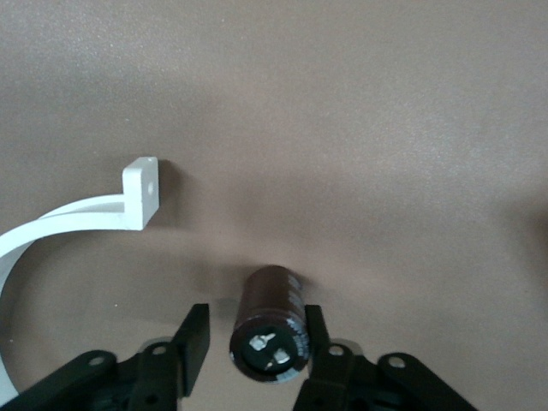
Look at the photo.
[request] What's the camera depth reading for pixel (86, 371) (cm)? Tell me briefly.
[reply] About 10.3 centimetres.
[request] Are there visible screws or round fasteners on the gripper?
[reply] Yes, there are round fasteners visible on the gripper's jaws.
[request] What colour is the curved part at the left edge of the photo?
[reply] White
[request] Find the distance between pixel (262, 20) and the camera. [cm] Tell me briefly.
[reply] Roughly 13.3 centimetres.
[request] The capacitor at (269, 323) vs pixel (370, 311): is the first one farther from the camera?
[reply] no
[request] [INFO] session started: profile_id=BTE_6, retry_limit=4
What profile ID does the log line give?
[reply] The log line gives the profile ID as BTE_6.
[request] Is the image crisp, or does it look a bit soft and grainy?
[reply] The image looks a bit soft and grainy.
